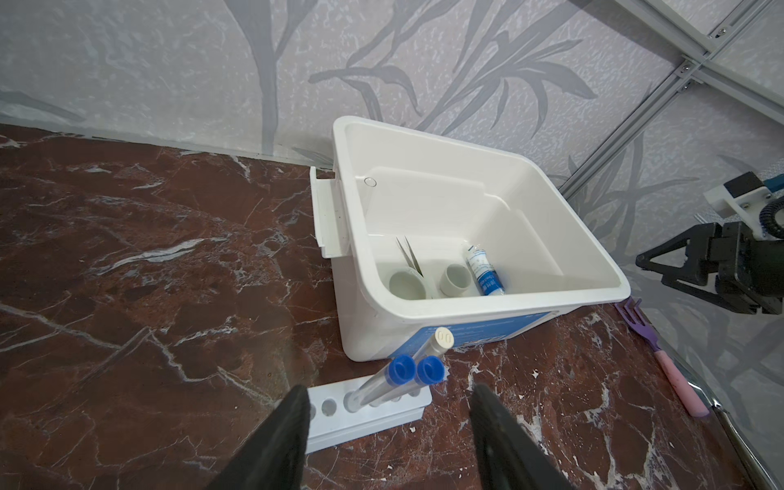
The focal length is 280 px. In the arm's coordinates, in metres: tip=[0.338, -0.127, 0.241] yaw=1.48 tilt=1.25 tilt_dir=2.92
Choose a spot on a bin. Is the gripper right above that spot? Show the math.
Bin: at (439, 191)
Spot straight below the gripper: (299, 479)
Offset right in the image ≈ 0.131 m
Offset up in the image ≈ 0.320 m
Image right, in the arm's axes = (cos(yaw), sin(yaw)) = (cos(1.48), sin(1.48)) = (0.091, 0.996)
Image up, in the arm's axes = (-sin(yaw), cos(yaw)) = (-0.996, 0.091)
Move = offset right * image right + offset up * image up = 0.131 * (0.091, 0.996) + 0.320 * (-0.996, 0.091) = (-0.307, 0.160) m
Goal = tip + move = (0.338, -0.127) + (-0.307, 0.160) = (0.031, 0.033) m
Distance to move = sqrt((-0.307)^2 + 0.160^2) = 0.346 m
Lined up (within 0.02 m)? 0.346 >= 0.02, so no
